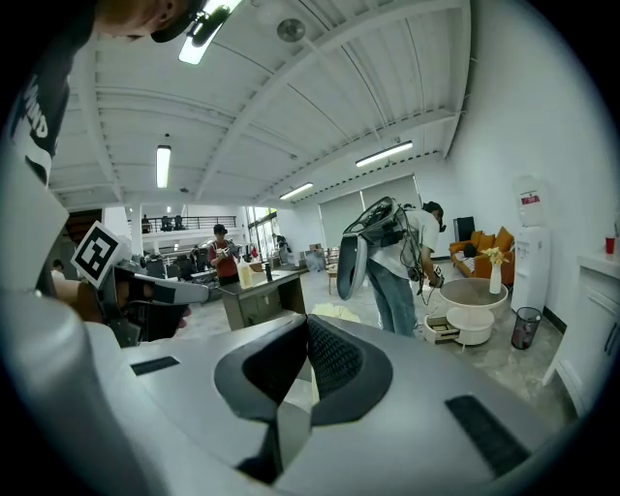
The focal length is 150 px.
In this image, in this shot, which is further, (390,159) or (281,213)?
(281,213)

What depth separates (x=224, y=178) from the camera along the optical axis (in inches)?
117.78

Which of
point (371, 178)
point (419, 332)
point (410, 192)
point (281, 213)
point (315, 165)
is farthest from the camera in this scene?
point (281, 213)

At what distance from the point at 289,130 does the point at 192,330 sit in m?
3.564

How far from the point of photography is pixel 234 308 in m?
1.174

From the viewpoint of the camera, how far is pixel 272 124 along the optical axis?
179.3 centimetres

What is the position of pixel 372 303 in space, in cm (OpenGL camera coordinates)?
(93.9, -88.0, -203.6)

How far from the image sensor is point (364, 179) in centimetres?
416.1

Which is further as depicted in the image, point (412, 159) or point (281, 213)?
point (281, 213)

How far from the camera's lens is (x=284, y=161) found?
2.890 meters

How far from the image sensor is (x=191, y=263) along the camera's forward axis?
3612 millimetres

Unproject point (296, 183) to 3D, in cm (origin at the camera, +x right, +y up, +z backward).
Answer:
(-38.9, 179.2, -402.9)

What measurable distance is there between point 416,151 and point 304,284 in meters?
4.559

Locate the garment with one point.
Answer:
(334, 311)

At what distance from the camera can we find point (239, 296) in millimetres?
1115

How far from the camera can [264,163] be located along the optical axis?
2821 mm

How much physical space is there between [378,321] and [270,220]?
446.0 centimetres

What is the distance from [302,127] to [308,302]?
3006 mm
